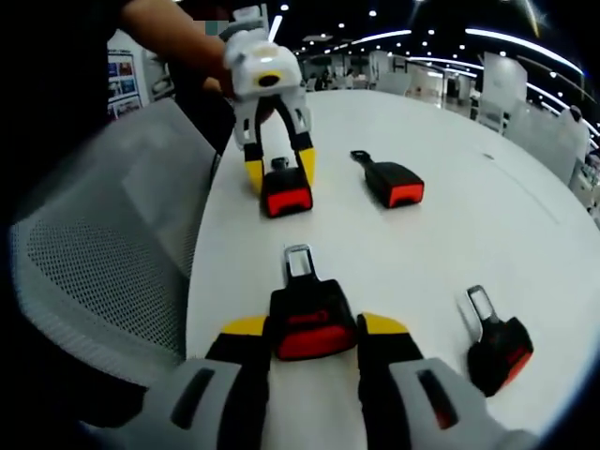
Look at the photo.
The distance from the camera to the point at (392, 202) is 0.192 metres.
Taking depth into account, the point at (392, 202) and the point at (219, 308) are 0.191 metres apart.
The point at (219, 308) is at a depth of 0.138 metres.
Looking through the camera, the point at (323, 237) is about 0.183 metres away.
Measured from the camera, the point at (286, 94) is 0.200 metres away.
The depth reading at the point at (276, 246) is 0.181 metres.
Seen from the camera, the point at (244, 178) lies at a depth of 0.291 metres.
